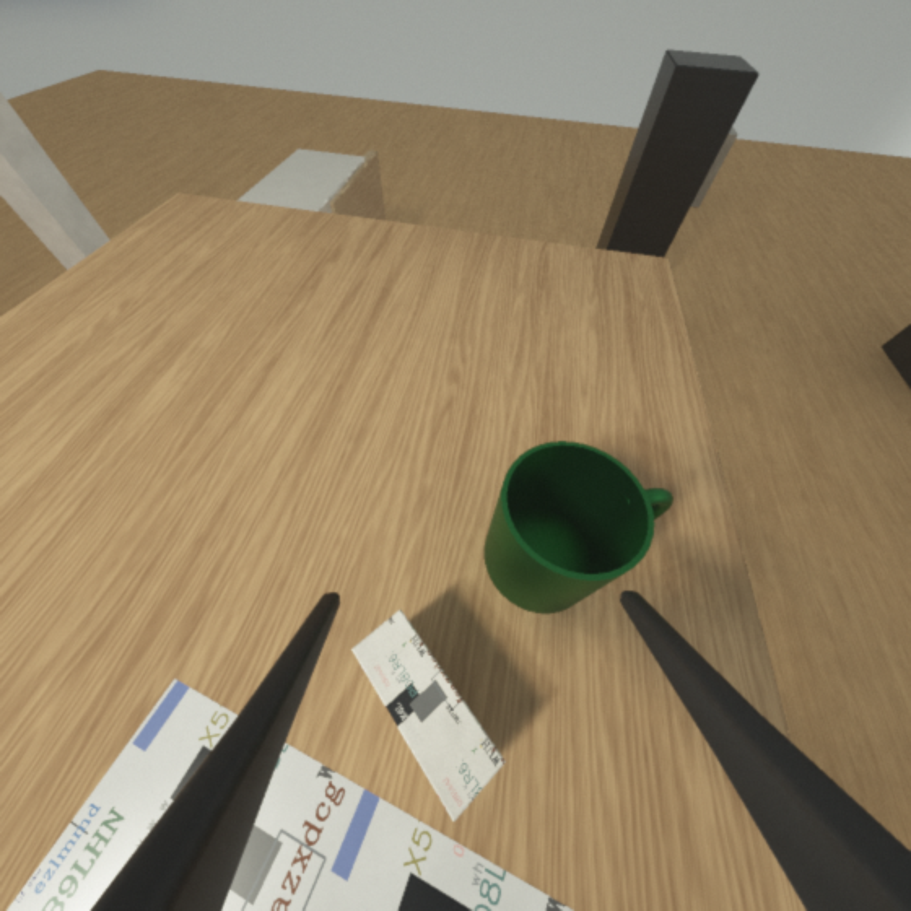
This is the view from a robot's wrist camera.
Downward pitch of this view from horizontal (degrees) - 57 degrees
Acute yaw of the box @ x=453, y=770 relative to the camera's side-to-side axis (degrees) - 51 degrees
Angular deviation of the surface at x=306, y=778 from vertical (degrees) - 90 degrees
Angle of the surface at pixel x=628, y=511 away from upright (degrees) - 0 degrees
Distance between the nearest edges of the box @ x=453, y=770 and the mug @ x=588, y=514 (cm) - 6 cm
